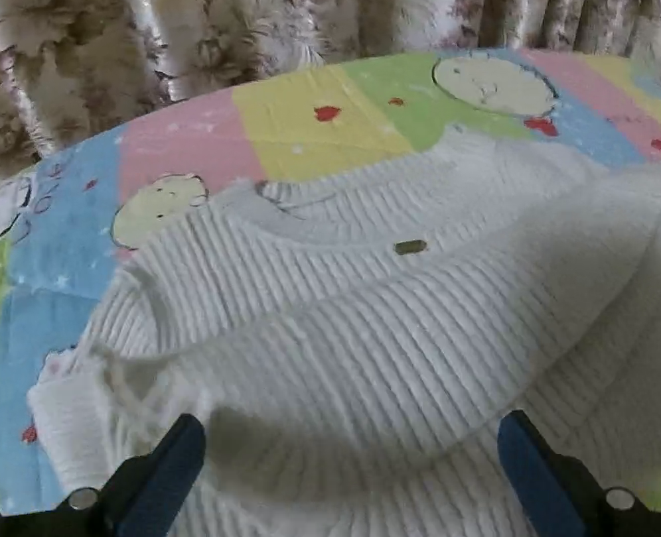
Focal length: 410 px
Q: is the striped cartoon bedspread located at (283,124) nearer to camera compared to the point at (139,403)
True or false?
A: False
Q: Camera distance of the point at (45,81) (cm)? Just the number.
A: 41.5
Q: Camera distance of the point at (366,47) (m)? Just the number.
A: 0.623
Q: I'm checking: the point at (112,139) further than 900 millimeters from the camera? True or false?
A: False
